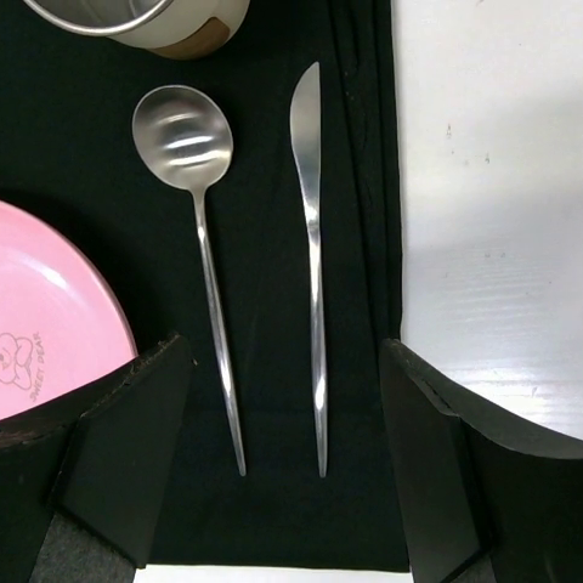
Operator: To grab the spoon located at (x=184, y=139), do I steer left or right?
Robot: Left.
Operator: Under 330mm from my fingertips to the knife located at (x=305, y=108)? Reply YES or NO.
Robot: YES.
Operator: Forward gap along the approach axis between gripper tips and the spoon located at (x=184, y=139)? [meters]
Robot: 0.119m.
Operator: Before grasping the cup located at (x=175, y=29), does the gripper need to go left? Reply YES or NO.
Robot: YES.
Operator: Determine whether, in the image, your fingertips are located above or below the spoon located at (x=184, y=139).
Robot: Below.
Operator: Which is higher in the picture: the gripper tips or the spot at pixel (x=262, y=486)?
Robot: The gripper tips.
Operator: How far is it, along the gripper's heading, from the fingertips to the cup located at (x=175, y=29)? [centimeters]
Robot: 10.8cm.
